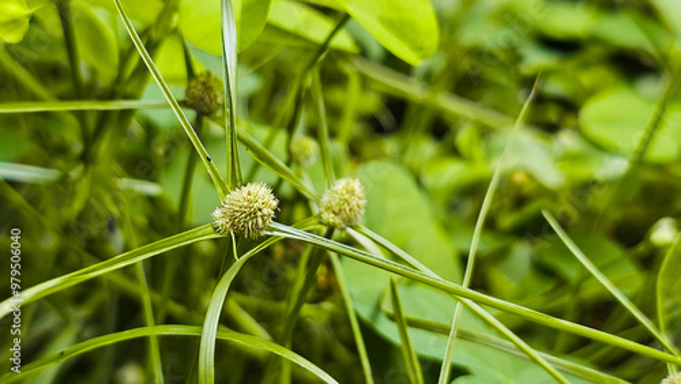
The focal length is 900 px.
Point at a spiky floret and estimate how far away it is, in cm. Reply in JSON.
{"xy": [245, 211], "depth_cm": 10.3}
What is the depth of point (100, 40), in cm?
13.9
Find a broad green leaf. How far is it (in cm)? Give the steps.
Position in the image: (406, 217)
Edge pixels: (365, 164), (455, 281)
Apparent span = sqrt((455 - 365)^2 + (281 - 164)^2) = 148 px
Actual span ≈ 2.6 cm
Distance from the camera = focal length * actual span / apparent span = 900 * 2.6 / 148 = 15.8 cm
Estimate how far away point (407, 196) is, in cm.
16.4
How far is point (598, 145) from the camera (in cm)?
20.1
